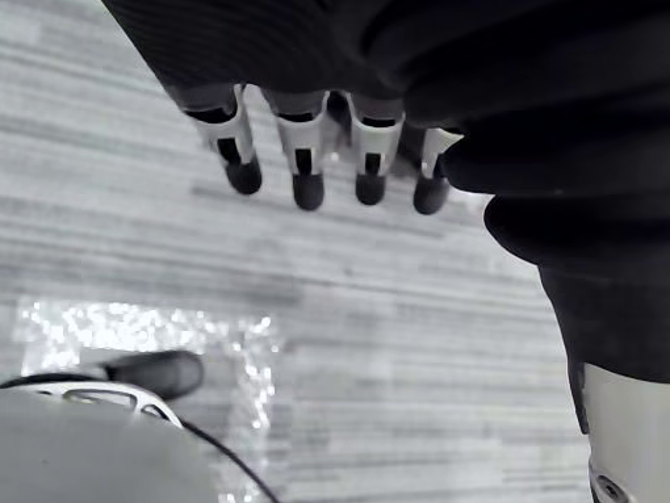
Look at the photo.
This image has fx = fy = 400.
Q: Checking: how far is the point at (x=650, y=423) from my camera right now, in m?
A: 0.074
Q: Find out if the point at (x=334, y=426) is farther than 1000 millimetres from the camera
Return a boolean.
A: False
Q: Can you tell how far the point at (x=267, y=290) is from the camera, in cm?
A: 58.2
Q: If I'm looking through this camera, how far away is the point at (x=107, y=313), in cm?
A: 51.7
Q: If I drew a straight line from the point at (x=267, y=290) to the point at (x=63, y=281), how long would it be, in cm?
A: 25.5
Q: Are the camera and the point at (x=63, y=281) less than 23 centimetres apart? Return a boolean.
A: False
